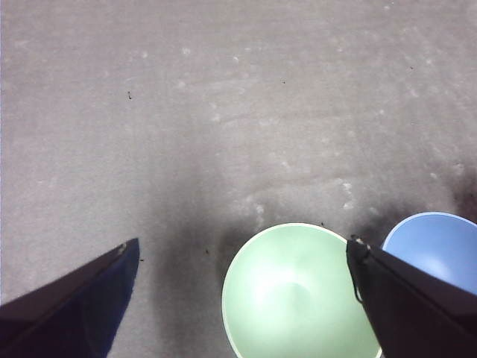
How far does the hand have to reach forward to get level with the green bowl at (291, 306)? Measure in centimetres. Reply in plain English.
Answer: Around 18.3cm to go.
Left or right of the gripper: the green bowl at (291, 306)? Reply in plain English.
Answer: Right, that's it.
Self-check: in my camera frame, up or down to aim at the green bowl at (291, 306)? Reply in plain English.
Answer: Down, toward the green bowl at (291, 306).
